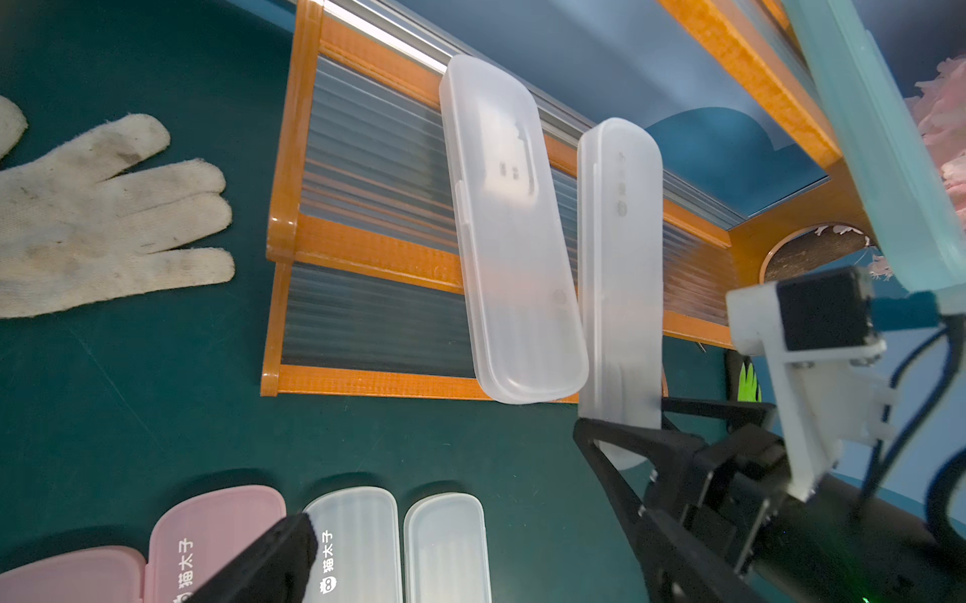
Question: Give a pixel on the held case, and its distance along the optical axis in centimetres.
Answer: (620, 292), 22.4cm

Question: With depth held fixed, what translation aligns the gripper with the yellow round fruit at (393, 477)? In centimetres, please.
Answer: not visible

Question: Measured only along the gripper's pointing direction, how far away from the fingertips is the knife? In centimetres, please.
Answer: not in the image

